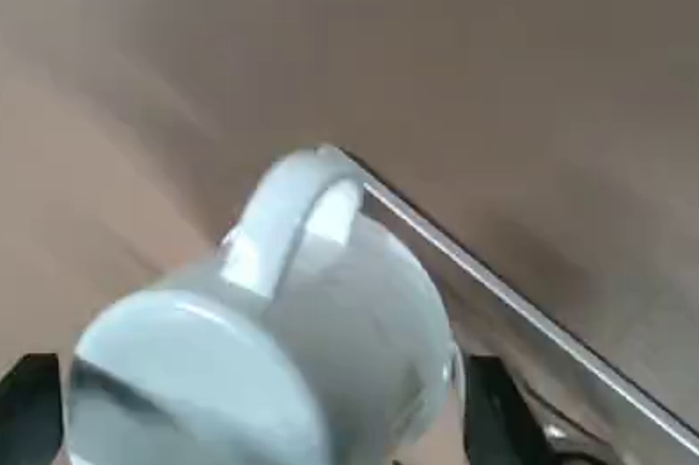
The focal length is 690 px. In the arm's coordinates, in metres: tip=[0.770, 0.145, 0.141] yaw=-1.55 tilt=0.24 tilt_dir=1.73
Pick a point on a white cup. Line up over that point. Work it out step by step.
White cup: at (265, 375)
Where the gripper would land: (266, 366)
Error right in the picture ≈ 0.005 m
Error up in the picture ≈ 0.007 m
Picture right, in the arm's axes = (cos(yaw), sin(yaw)) = (cos(-1.55), sin(-1.55)) = (0.021, -1.000)
Picture up, in the arm's axes = (-sin(yaw), cos(yaw)) = (1.000, 0.021)
Move = error right × picture right + error up × picture up = 0.005 × (0.021, -1.000) + 0.007 × (1.000, 0.021) = (0.007, -0.005) m
Target = tip + move = (0.770, 0.145) + (0.007, -0.005) = (0.777, 0.140) m
Distance to move = √(0.007² + (-0.005)²) = 0.009 m
Lined up to begin with (within 0.02 m)? 0.009 < 0.02, so yes
